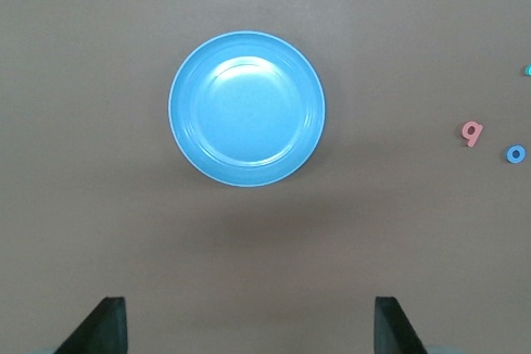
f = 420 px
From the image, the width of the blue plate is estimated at 198 mm.
